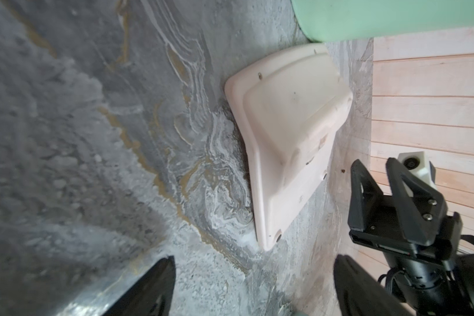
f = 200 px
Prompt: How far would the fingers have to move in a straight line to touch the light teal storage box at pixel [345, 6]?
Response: 5.8 in

